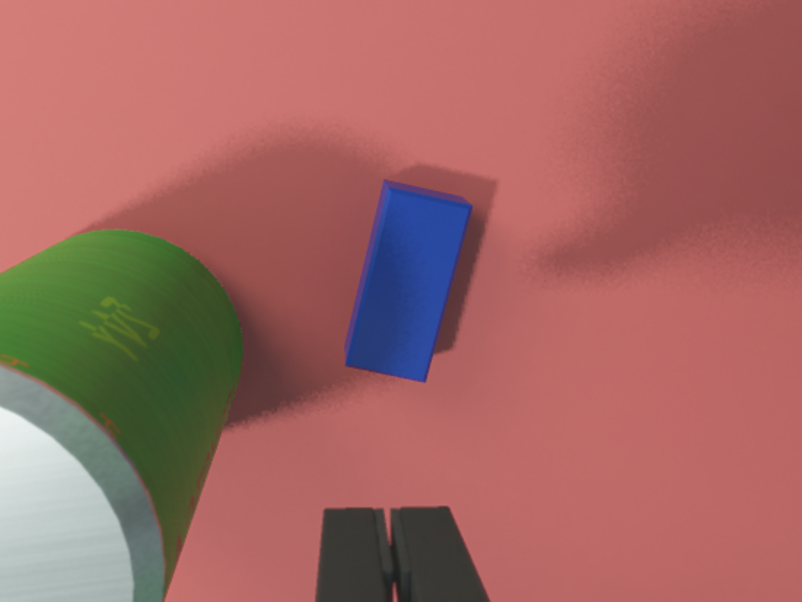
offset fingertips→the block seen at x=406, y=280, gripper frame, all three axes
Give it in meters. Use signs: + is right and down and forward. [0.012, -0.027, 0.081]
Determine whether the can seen at x=50, y=427 is within 0.1 m of the end-effector fingertips. Write 1 for yes and 0 for no. 1
How far ahead of the fingertips is pixel x=196, y=547, measured along the gripper's pointing direction, in meters? 0.108
What's the camera depth reading for pixel x=359, y=462, in meters? 0.230
Right or left: which way to slide the gripper toward pixel x=196, y=547? left
How far is pixel x=196, y=547 displaced vertically from the end effector's aim, in the end effector frame, in meters? Count down as positive. 0.069
